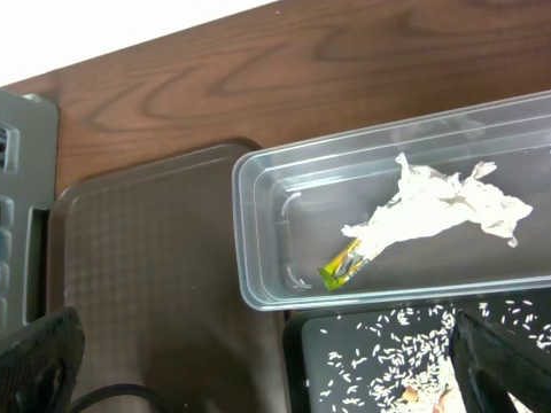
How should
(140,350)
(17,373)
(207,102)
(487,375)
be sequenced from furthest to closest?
(207,102)
(140,350)
(487,375)
(17,373)

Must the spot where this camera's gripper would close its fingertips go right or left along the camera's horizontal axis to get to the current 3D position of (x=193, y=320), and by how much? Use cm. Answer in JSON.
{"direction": "left", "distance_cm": 8.7}

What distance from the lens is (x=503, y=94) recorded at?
0.37 meters

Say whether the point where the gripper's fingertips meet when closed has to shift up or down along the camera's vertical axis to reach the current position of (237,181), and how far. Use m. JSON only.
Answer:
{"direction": "up", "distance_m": 0.056}

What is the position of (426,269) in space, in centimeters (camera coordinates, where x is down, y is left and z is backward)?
(5.9, -14.1, -35.3)

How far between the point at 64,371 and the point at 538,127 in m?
0.38

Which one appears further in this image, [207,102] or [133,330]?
[207,102]

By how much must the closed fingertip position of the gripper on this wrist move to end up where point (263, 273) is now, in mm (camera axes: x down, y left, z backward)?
(22, 7, -222)

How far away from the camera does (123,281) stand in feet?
1.46

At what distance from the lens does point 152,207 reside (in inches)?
17.88

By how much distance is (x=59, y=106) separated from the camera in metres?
0.54

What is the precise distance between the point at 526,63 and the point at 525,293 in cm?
22.4

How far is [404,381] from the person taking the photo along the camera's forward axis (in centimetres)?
34.2

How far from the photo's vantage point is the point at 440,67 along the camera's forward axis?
39.7 cm

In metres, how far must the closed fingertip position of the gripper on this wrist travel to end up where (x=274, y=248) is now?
0.28

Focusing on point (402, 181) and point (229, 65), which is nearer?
point (402, 181)

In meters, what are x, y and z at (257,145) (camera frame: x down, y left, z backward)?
(-0.072, 0.021, -0.435)

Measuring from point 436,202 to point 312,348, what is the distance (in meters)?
0.18

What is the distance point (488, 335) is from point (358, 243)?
24.9cm

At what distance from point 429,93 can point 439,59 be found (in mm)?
40

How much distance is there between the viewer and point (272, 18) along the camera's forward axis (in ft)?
1.53

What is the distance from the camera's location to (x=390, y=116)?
0.40 metres

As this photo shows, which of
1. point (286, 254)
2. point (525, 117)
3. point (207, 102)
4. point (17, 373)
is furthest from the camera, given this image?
point (207, 102)

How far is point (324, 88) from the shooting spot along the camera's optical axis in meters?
0.43

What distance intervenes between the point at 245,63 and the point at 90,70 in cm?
24.6

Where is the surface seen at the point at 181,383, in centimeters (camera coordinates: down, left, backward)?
(19.1, 10.1, -39.8)
